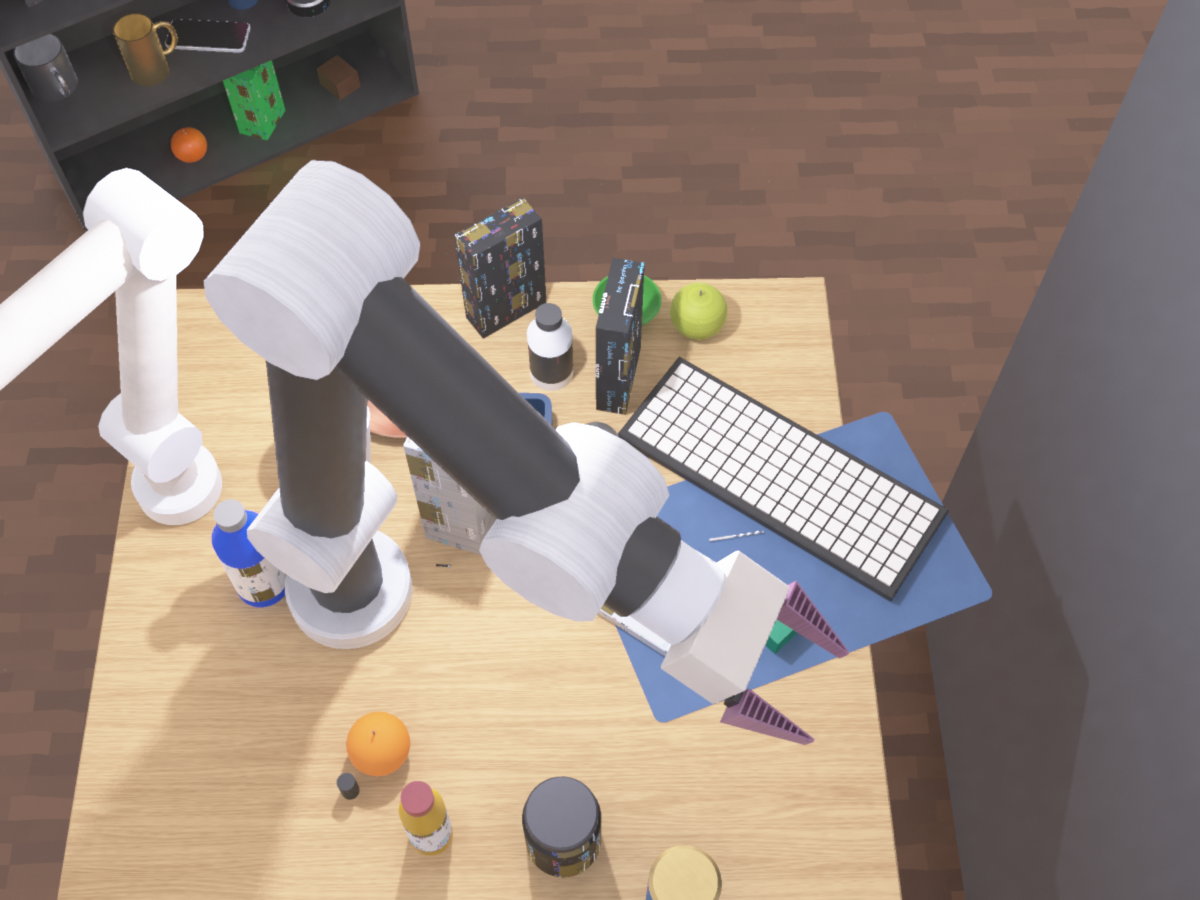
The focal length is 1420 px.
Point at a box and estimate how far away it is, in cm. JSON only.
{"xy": [502, 267], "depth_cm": 161.7}
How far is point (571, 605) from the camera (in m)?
1.045
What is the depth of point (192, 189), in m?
2.901
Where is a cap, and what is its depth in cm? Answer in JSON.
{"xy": [348, 786], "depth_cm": 140.6}
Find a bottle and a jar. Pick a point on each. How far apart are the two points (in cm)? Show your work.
Bottle: pixel (425, 818), depth ≈ 131.3 cm
Jar: pixel (562, 826), depth ≈ 131.5 cm
Offset in the image plane ≈ 12.7 cm
Depth offset = 131.5 − 131.3 = 0.2 cm
Distance = √(offset in the image plane² + depth offset²) = √(12.7² + 0.2²) = 12.7 cm
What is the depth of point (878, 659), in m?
2.409
